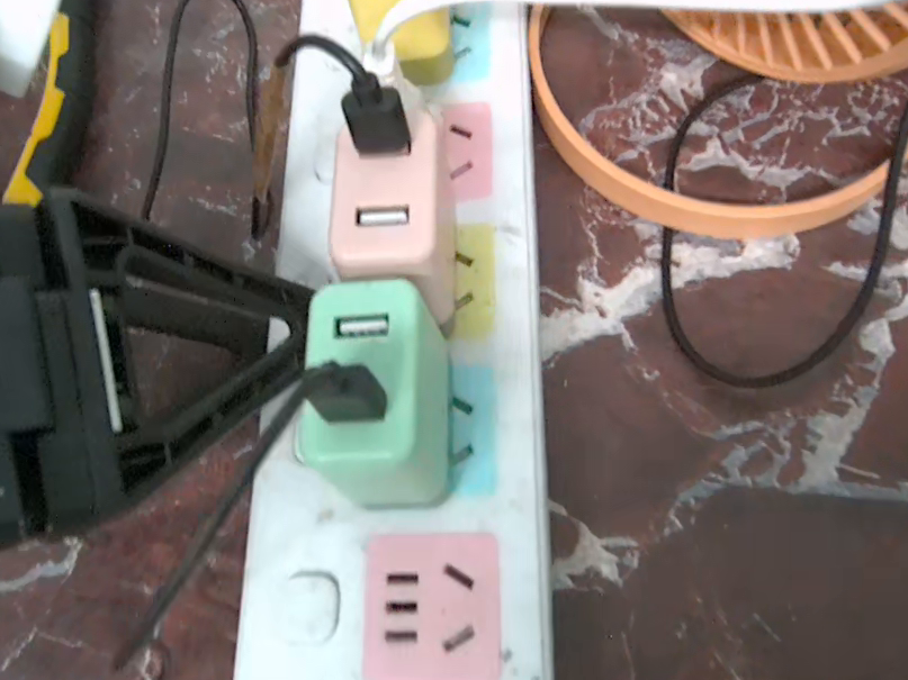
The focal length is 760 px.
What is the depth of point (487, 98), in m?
0.24
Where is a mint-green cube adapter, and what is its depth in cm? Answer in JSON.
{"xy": [374, 326], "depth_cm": 17.0}
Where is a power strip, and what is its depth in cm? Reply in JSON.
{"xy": [457, 555], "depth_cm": 19.1}
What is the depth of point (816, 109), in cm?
26.1
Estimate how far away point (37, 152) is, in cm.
27.4
